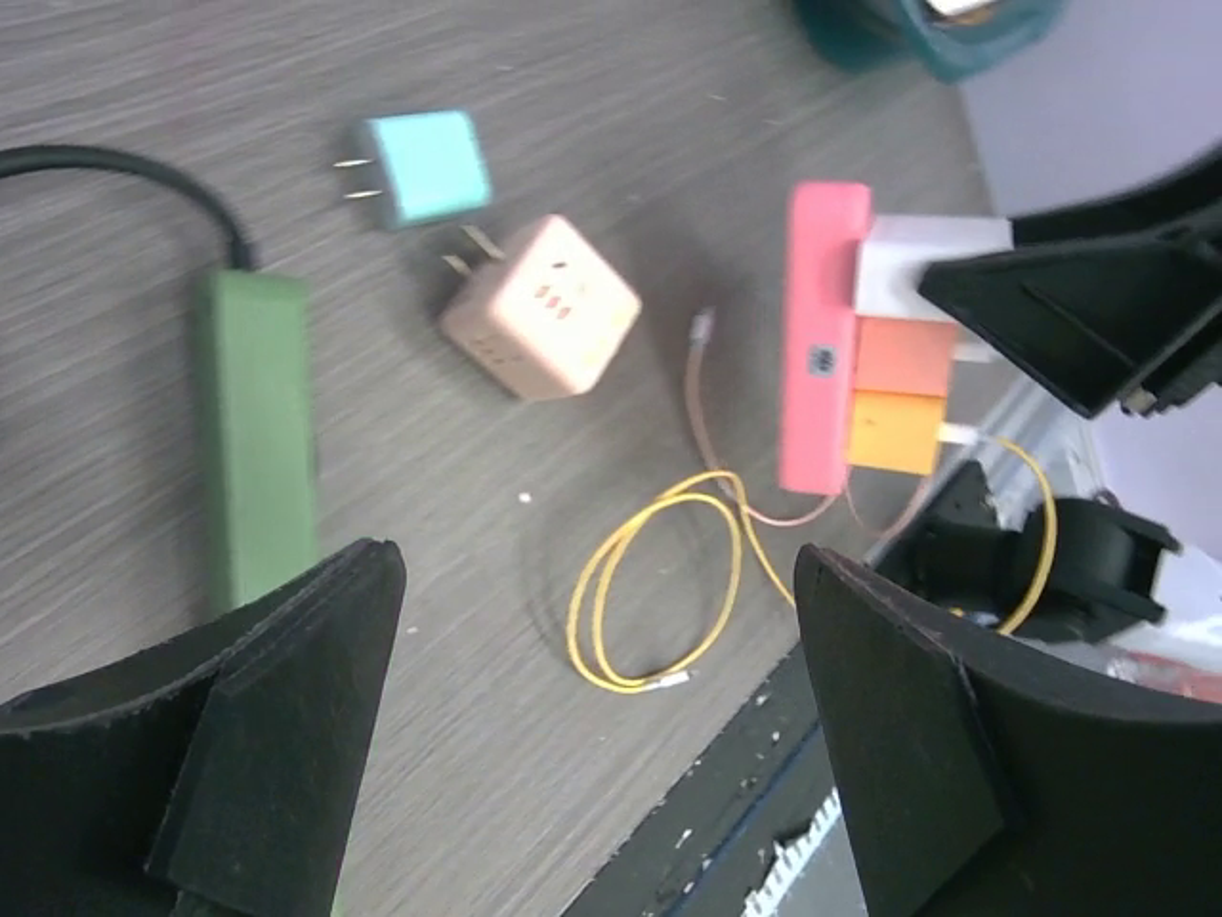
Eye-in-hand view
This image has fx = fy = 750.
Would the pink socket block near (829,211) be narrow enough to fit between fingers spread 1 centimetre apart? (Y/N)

N

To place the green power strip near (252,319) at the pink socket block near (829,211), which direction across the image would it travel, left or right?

right

